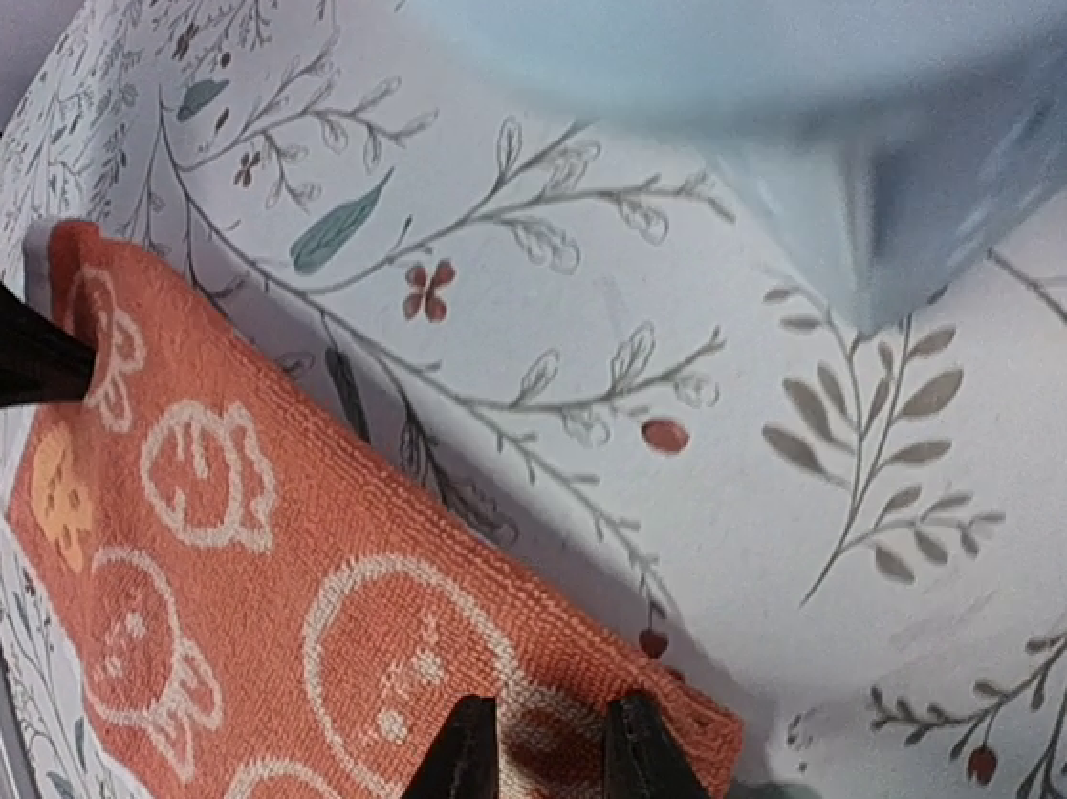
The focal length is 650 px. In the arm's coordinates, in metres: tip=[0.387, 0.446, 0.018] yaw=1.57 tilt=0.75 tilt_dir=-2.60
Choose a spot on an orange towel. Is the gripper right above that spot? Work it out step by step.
Orange towel: at (274, 608)
Going straight down, the gripper lands at: (551, 718)
Error right in the image ≈ -0.065 m
Error up in the image ≈ 0.012 m
Image right, in the arm's axes = (cos(yaw), sin(yaw)) = (cos(1.57), sin(1.57)) = (0.001, 1.000)
Image up, in the arm's axes = (-sin(yaw), cos(yaw)) = (-1.000, 0.001)
Move = error right · image right + error up · image up = -0.065 · (0.001, 1.000) + 0.012 · (-1.000, 0.001) = (-0.012, -0.065) m
Goal = tip + move = (0.387, 0.446) + (-0.012, -0.065) = (0.375, 0.381) m
Length of the move = √((-0.012)² + (-0.065)²) = 0.066 m
Lined up (within 0.02 m)? 0.066 ≥ 0.02, so no
